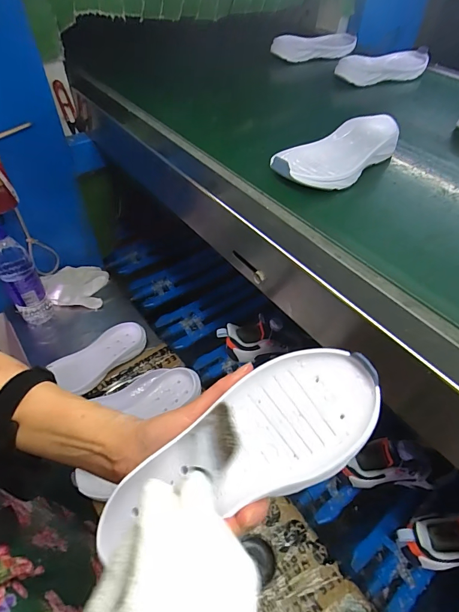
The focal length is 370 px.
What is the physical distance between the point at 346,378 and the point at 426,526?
15.87 inches

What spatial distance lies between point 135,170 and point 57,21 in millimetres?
245

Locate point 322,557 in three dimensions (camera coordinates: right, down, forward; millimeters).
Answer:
(131, 353, 516)

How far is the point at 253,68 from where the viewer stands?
2.639 ft

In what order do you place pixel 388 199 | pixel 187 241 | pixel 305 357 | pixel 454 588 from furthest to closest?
pixel 187 241 > pixel 454 588 > pixel 388 199 > pixel 305 357

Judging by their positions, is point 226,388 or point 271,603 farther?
point 271,603

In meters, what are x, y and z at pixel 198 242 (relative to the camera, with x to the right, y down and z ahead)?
(-0.086, -0.173, 1.010)

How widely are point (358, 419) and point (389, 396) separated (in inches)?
18.89

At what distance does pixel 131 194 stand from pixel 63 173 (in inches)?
6.20

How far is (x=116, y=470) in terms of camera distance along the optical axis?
296 millimetres

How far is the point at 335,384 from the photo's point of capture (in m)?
0.27

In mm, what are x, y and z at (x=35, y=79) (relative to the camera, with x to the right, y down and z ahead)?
(-324, -378, 616)

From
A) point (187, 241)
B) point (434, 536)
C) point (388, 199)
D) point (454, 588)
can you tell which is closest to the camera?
point (388, 199)

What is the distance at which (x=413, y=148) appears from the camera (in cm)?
54.3

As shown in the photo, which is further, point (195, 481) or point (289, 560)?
point (289, 560)

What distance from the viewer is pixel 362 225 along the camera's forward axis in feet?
1.37

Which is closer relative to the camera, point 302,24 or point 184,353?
point 184,353

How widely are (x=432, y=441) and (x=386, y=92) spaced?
66.0cm

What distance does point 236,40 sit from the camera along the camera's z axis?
792 millimetres

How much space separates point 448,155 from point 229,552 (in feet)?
1.95

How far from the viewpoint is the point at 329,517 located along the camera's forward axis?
0.58 meters

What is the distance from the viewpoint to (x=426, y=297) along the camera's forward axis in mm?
342

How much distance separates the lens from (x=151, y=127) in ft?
1.80
